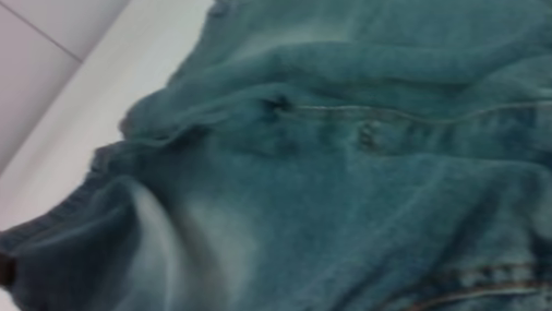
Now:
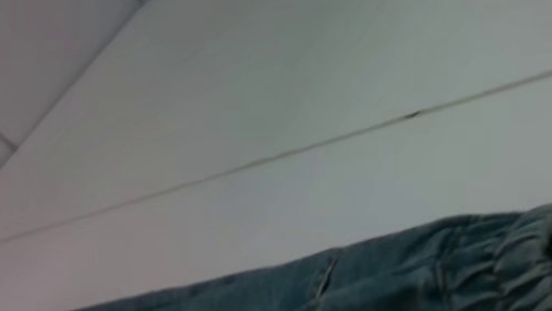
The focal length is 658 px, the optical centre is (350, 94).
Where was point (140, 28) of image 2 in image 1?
out of view
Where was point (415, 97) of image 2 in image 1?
out of view
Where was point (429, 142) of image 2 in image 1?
out of view
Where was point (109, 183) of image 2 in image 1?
out of view
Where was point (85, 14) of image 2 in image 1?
out of view
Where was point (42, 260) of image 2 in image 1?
out of view
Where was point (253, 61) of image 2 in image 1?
out of view
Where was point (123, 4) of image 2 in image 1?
out of view
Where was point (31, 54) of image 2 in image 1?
out of view
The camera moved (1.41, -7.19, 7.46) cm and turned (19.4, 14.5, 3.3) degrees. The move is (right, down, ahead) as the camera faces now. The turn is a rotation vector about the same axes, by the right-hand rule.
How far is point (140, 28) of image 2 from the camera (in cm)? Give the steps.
Match in image 1: out of view, so can't triangulate
Estimated depth ≈ 105.7 cm
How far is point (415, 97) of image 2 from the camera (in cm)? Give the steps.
Match in image 1: out of view, so can't triangulate
Estimated depth ≈ 44.3 cm
